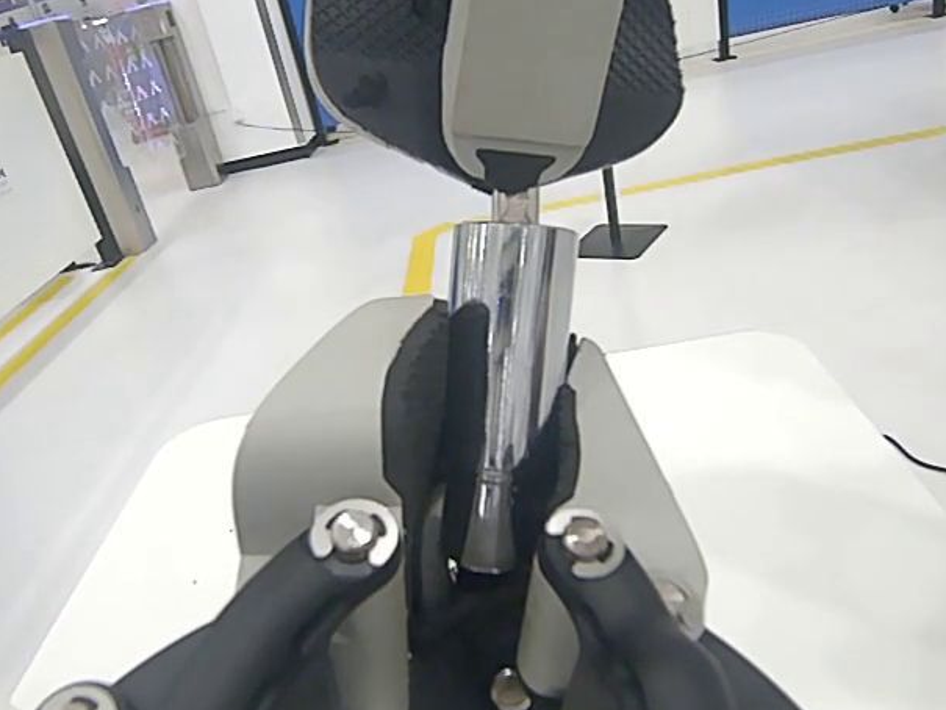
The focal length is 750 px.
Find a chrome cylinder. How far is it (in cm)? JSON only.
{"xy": [510, 269], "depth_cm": 10.6}
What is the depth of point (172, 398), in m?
2.306
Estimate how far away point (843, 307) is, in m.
1.932
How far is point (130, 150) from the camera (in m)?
4.896
